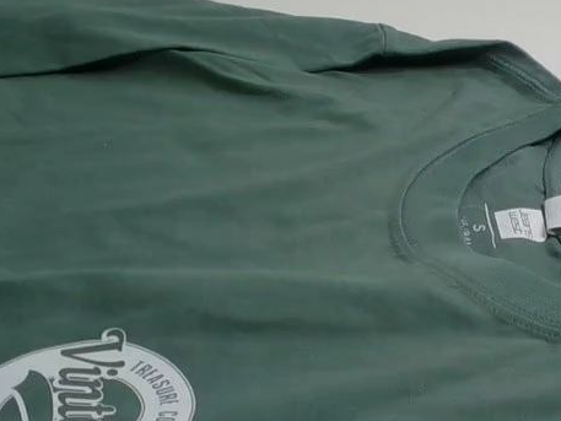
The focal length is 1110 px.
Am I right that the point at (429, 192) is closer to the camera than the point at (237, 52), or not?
Yep.
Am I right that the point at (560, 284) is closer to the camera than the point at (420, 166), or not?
Yep.
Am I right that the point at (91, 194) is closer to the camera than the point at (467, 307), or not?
Nope.
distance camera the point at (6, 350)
393 mm.
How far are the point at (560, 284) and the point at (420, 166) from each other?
106 mm.
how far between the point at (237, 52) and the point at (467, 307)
243 mm.
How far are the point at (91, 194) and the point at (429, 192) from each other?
146 mm.
